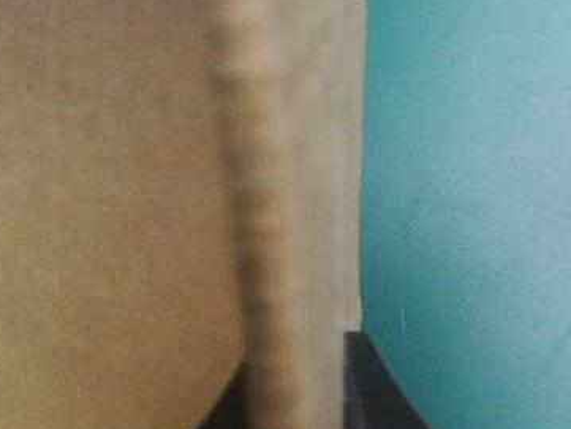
Which is the more distant of the point at (x=45, y=203) and the point at (x=489, y=379)? It would be the point at (x=489, y=379).
Camera distance of the point at (x=486, y=163)? Maybe 14.3 inches.
What's the depth of the point at (x=431, y=288) in this frame? About 14.1 inches from the camera.
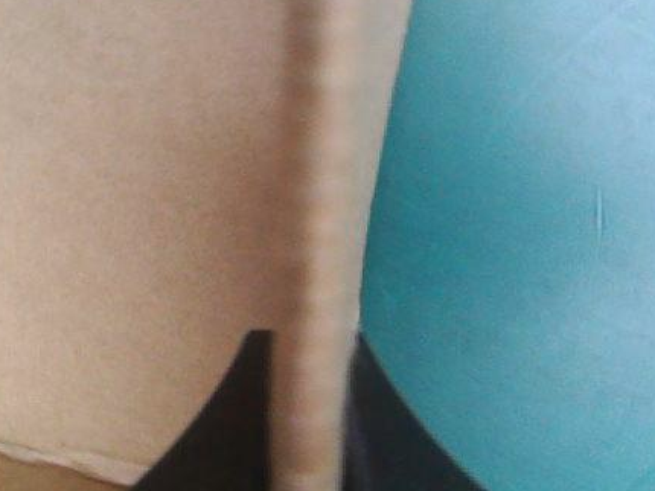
Camera distance of the point at (x=632, y=209)? Maybe 6.1 inches.
What's the depth of the point at (x=412, y=381) in this frame? About 6.9 inches from the camera.
